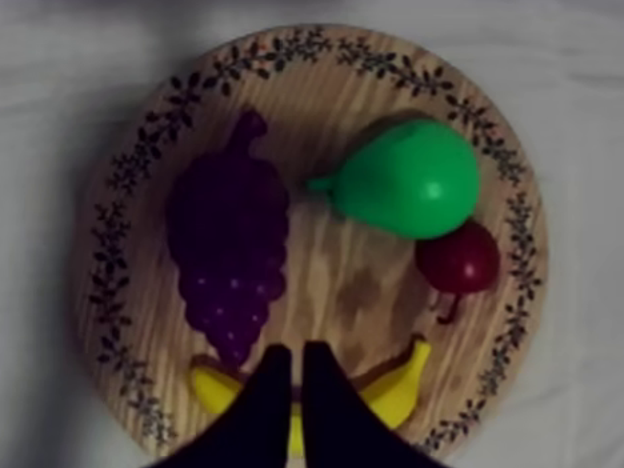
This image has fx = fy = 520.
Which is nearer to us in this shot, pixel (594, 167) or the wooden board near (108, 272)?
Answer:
the wooden board near (108, 272)
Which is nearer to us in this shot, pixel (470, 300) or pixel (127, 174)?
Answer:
pixel (127, 174)
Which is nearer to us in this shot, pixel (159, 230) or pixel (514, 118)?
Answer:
pixel (159, 230)
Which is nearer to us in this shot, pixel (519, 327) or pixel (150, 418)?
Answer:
pixel (150, 418)
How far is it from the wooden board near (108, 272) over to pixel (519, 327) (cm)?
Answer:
roughly 26.5 cm
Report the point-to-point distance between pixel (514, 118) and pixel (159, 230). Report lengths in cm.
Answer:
roughly 23.0 cm
